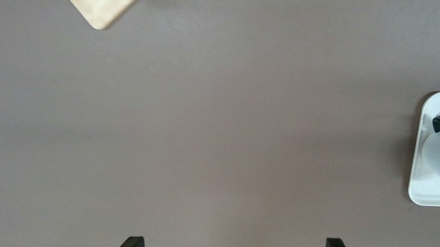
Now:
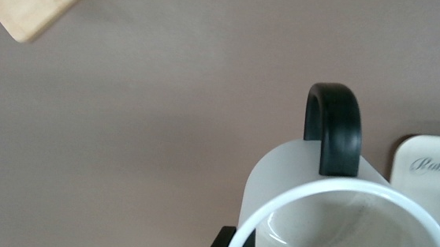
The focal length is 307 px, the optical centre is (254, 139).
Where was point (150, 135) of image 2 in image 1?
[213, 105]
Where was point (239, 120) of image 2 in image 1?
[290, 87]
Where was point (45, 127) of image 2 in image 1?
[119, 103]
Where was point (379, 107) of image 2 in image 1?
[408, 70]
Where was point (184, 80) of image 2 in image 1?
[242, 56]
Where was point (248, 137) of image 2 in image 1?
[298, 102]
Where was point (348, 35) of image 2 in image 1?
[381, 10]
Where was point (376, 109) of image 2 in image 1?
[405, 72]
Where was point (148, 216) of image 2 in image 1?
[212, 175]
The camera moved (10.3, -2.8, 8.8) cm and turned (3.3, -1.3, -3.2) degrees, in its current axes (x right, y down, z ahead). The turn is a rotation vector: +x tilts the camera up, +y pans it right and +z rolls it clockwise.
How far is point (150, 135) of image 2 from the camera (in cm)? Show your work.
Same point in image 1: (213, 105)
Lens distortion: small
Without the rotation = (213, 105) rotated by (-3.3, 1.3, 3.2) degrees = (222, 121)
Parallax in x = 222 - 150 = 72 px
Pixels from centre = 222 - 254 = -32 px
Depth = (focal length * move right - pixels from centre * move ahead) / parallax = (307 * 10.3 - (-32) * 8.8) / 72 = (3162.1 - (-281.6)) / 72 = 3443.7 / 72 = 47.8 cm
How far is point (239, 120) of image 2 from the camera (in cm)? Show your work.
Same point in image 1: (290, 87)
Lens distortion: small
Without the rotation = (290, 87) rotated by (-3.3, 1.3, 3.2) degrees = (299, 107)
Parallax in x = 299 - 239 = 60 px
Pixels from centre = 299 - 254 = 45 px
Depth = (focal length * move right - pixels from centre * move ahead) / parallax = (307 * 10.3 - 45 * 8.8) / 60 = (3162.1 - 396) / 60 = 2766.1 / 60 = 46.1 cm
